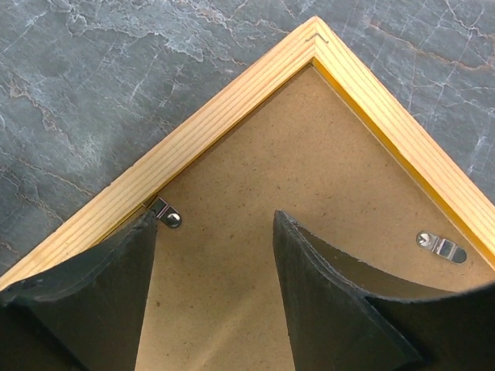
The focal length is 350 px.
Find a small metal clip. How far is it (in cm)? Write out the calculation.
Pixel: (442, 246)
Opposite edges: (418, 235), (466, 258)
Size in the image = √((466 - 418)² + (258 - 235)²) = 53 px
Physical size ≈ 2.4 cm
Depth = focal length · physical size / size in the image = 350 · 2.4 / 53 = 15.8 cm
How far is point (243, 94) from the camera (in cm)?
16.1
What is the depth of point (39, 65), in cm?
17.0
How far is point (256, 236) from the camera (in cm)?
15.9
